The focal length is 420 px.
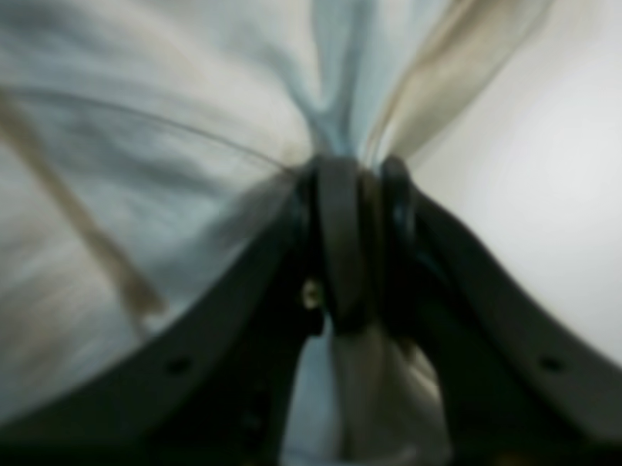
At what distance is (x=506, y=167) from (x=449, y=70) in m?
0.04

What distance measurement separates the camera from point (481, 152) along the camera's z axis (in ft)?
0.40

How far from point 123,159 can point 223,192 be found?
0.093 ft

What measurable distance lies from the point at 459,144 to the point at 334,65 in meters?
0.04

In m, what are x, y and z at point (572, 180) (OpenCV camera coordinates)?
(0.081, -0.016, 0.121)

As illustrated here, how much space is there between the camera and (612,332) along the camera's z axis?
0.400 ft

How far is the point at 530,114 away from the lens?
12.1 centimetres

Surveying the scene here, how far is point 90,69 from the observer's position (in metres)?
0.12

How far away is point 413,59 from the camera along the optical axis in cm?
10.9

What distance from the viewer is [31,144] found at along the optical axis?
12.4 cm

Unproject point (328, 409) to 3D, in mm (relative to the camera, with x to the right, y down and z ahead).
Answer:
(5, 47, 114)

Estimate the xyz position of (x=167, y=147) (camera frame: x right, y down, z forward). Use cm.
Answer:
(-3.7, -2.3, 11.8)

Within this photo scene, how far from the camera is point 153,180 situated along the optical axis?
4.74 inches

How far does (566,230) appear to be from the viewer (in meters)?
0.12

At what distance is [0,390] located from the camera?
0.408 ft

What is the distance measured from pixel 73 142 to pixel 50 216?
2.1cm
